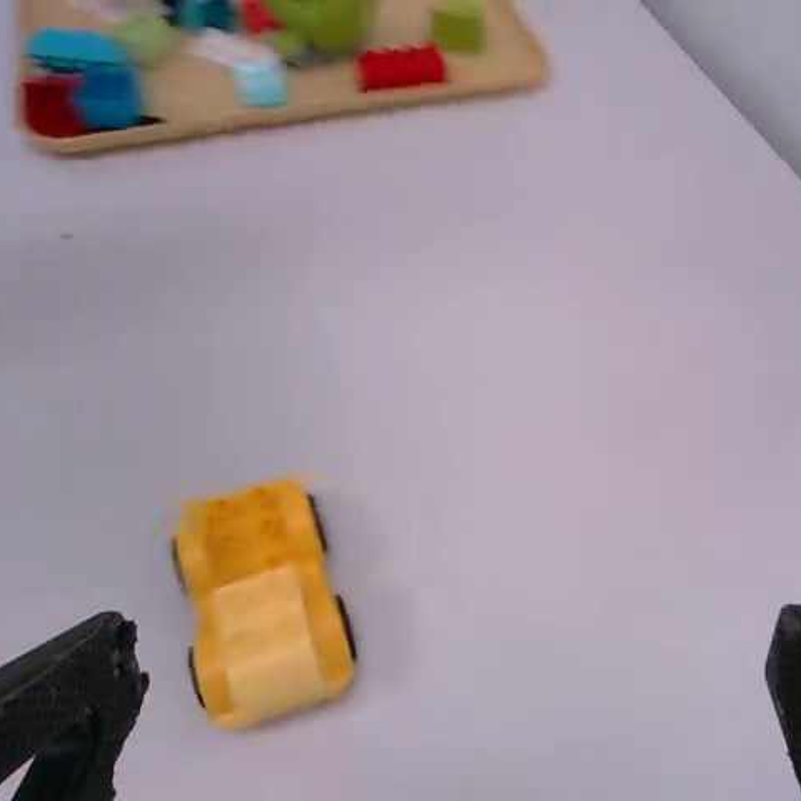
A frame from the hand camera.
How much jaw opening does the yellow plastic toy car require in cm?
5.2 cm
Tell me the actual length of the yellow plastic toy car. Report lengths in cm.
9.2 cm
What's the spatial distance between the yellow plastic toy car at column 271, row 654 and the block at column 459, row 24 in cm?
46.3 cm
